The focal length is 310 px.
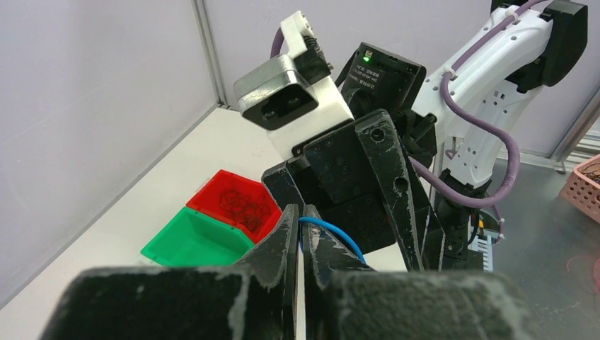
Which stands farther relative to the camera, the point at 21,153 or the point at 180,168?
the point at 180,168

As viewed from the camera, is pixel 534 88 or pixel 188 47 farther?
pixel 188 47

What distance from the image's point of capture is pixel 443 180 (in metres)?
0.567

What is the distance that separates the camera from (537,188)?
72.7 centimetres

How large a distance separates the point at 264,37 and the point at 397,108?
720mm

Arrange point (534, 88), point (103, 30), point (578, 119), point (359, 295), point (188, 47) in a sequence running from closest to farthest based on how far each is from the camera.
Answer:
1. point (359, 295)
2. point (534, 88)
3. point (103, 30)
4. point (578, 119)
5. point (188, 47)

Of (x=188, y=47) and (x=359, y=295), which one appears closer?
(x=359, y=295)

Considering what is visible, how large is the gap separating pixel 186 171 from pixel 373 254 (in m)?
0.519

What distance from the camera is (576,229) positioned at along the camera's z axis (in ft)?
2.102

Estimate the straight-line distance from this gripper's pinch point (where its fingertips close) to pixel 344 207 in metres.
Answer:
0.076

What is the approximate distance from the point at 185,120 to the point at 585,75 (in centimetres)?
102.2

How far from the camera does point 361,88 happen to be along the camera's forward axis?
0.848 ft

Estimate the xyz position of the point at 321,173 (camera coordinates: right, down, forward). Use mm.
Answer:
(12, 2, 210)

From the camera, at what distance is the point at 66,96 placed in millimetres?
603

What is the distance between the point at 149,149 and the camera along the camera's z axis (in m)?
0.836

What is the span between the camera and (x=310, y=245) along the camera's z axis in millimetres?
93

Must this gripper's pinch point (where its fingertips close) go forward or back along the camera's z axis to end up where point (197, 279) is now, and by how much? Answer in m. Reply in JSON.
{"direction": "back", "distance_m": 0.116}

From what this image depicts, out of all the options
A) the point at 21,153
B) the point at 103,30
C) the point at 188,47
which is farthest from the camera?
the point at 188,47

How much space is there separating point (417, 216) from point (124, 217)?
71.1cm

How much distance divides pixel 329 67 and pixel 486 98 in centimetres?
35.3

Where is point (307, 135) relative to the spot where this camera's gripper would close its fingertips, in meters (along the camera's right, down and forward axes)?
(0.004, -0.043, 0.063)

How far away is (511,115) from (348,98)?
0.308m

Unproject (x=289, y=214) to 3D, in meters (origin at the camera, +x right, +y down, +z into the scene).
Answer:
(-0.006, 0.018, 0.124)

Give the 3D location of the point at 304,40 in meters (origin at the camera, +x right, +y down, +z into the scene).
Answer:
(0.000, -0.081, 0.188)

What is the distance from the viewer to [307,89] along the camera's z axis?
18.5 centimetres

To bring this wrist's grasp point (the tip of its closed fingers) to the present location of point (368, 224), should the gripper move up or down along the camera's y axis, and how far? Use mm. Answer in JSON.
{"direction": "down", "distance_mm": 20}

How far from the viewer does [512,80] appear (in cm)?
40.5
